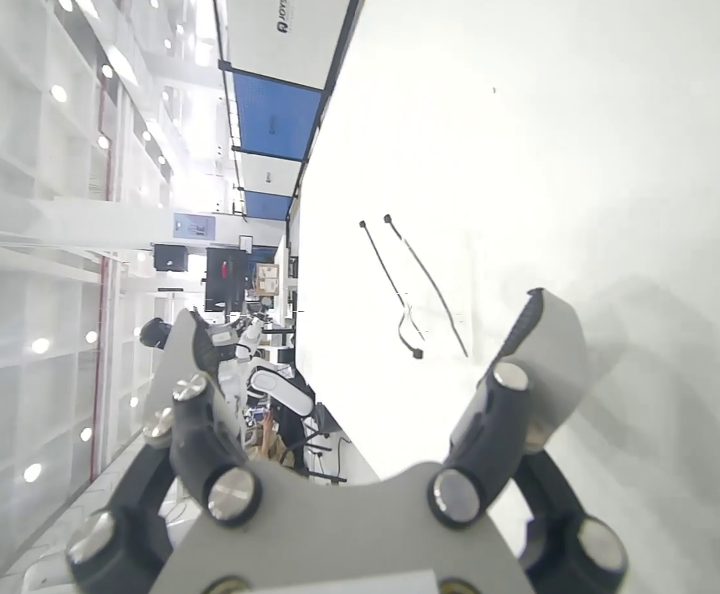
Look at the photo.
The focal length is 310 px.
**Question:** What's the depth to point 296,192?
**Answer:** The z-distance from the camera to point 296,192 is 516 centimeters.

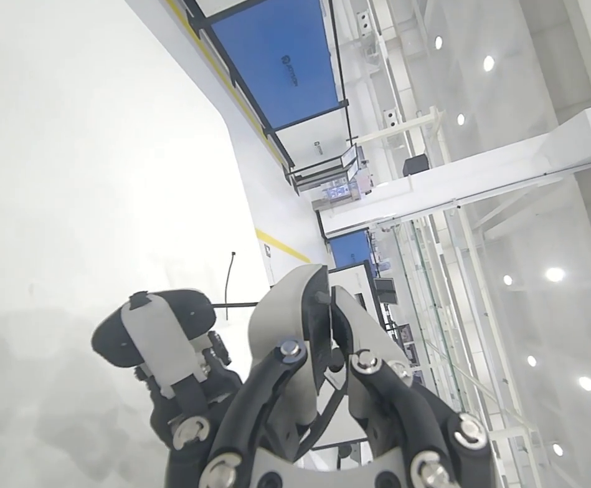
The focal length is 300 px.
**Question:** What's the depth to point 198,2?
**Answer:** The z-distance from the camera to point 198,2 is 201 centimeters.

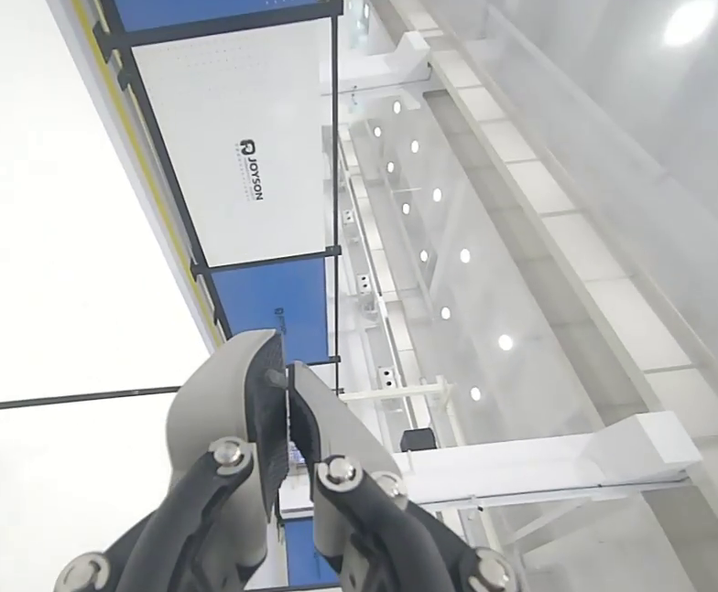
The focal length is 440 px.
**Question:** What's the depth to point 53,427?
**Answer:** The z-distance from the camera to point 53,427 is 23 centimeters.

